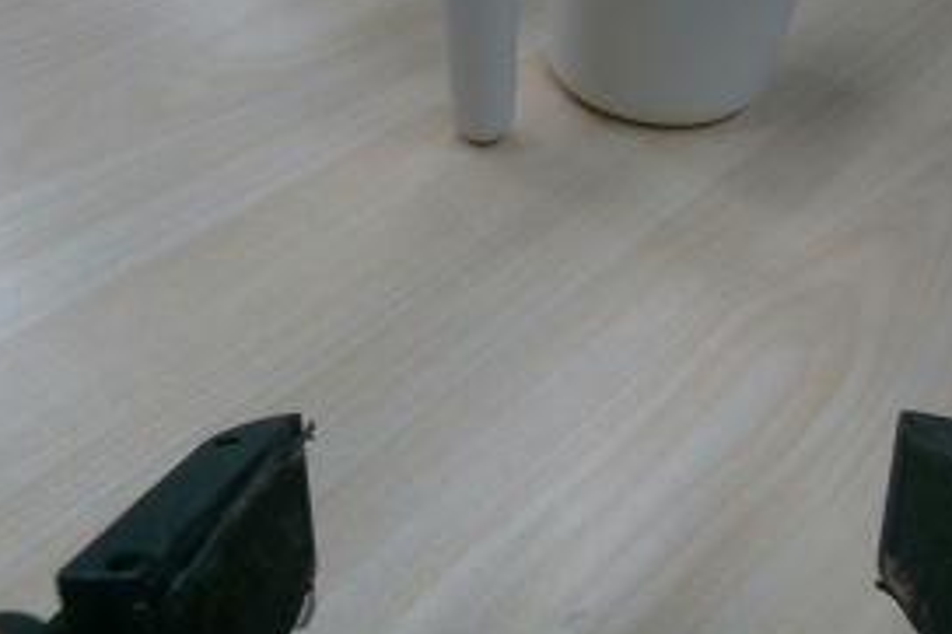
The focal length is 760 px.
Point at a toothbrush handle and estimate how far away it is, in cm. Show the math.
Pixel: (470, 54)
Edges: (449, 61), (516, 61)
Apparent span = 516 - 449 = 67 px
Real span ~ 1.7 cm
Depth = focal length * real span / apparent span = 760 * 1.7 / 67 = 19.3 cm
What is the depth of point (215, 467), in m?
0.08
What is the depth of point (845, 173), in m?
0.21
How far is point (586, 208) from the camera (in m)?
0.20
